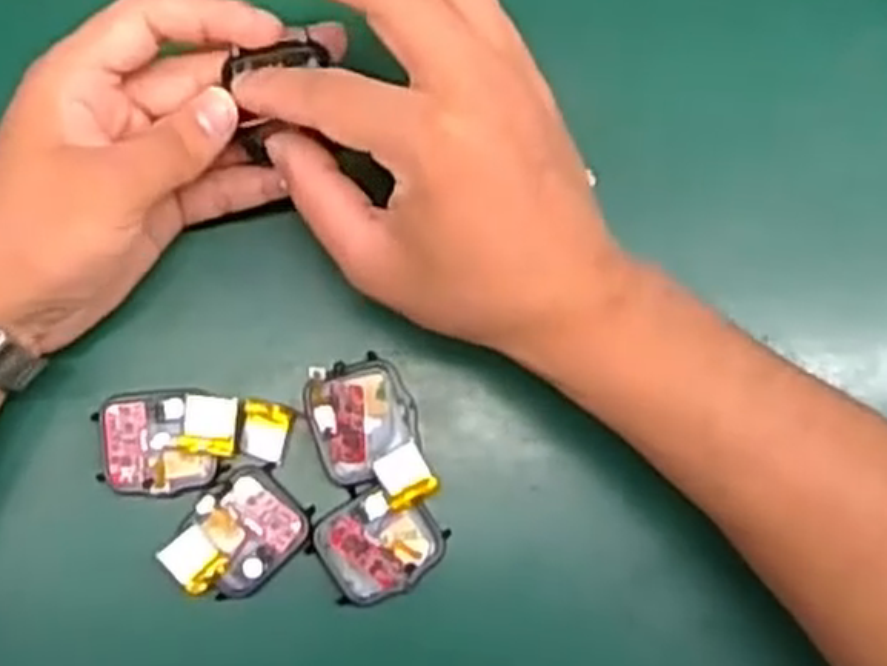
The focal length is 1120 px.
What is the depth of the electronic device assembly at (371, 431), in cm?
41.9
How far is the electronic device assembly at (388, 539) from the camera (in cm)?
42.3
